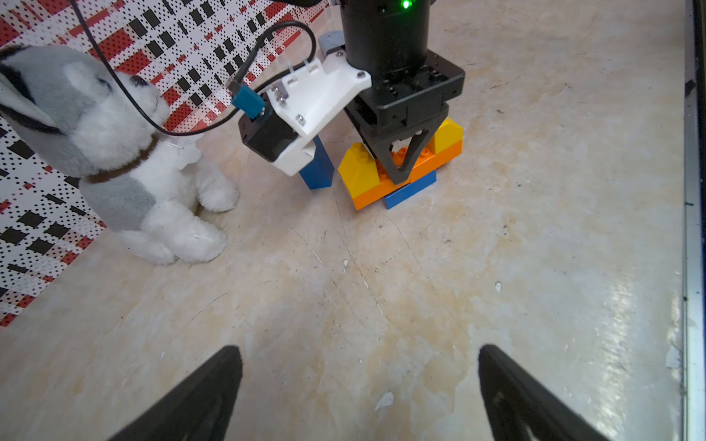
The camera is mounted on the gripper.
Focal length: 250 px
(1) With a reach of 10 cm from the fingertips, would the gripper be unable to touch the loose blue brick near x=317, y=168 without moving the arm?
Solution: Yes.
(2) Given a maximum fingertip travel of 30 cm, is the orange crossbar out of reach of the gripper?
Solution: No.
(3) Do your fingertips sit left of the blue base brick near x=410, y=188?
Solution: Yes.
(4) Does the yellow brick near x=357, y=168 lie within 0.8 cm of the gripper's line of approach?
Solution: No.
